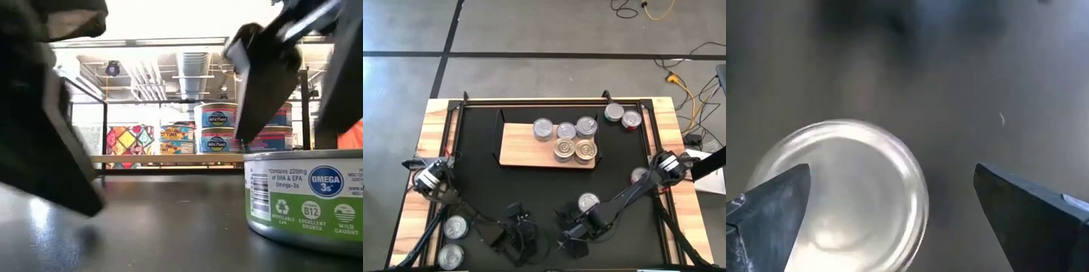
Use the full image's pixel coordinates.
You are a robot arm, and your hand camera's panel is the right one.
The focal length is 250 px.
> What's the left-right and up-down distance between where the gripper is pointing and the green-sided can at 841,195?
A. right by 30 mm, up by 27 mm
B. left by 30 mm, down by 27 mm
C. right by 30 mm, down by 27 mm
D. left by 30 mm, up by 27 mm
B
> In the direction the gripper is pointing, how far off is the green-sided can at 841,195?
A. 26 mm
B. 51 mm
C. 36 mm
A
